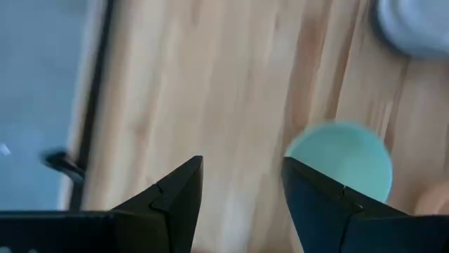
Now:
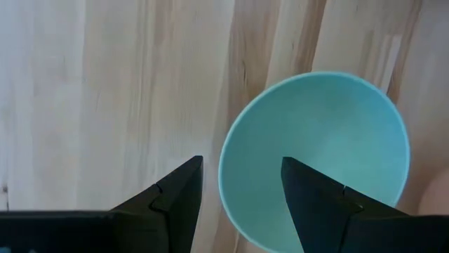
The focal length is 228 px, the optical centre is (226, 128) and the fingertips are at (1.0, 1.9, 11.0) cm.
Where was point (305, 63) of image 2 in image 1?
[330, 117]
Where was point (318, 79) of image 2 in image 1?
[337, 128]
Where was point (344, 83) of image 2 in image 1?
[353, 133]
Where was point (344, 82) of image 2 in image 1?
[353, 132]
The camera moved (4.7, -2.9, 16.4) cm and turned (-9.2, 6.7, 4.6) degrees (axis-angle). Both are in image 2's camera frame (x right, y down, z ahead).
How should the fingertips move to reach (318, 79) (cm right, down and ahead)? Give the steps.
Match in image 1: (337, 128)
Lens distortion: small, but there's too little parallax to triangulate reliably
Estimated depth ≈ 17.2 cm
Right of the camera = (x - centre x) × depth / focal length = (318 - 226) × 17.2 / 228 = 6.9 cm
Down from the camera = (y - centre y) × depth / focal length = (79 - 128) × 17.2 / 228 = -3.7 cm
Offset = (right, down, depth) - fingertips = (6.9, -3.7, 17.2) - (1.0, 1.9, 11.0) = (5.9, -5.6, 6.2) cm
Would closing now pinch that exact spot? no
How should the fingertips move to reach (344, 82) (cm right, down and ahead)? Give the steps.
Match in image 1: (353, 132)
Lens distortion: small, but there's too little parallax to triangulate reliably
Estimated depth ≈ 17.1 cm
Right of the camera = (x - centre x) × depth / focal length = (344 - 226) × 17.1 / 228 = 8.9 cm
Down from the camera = (y - centre y) × depth / focal length = (82 - 128) × 17.1 / 228 = -3.5 cm
Offset = (right, down, depth) - fingertips = (8.9, -3.5, 17.1) - (1.0, 1.9, 11.0) = (7.9, -5.4, 6.1) cm
Would closing now pinch that exact spot? no
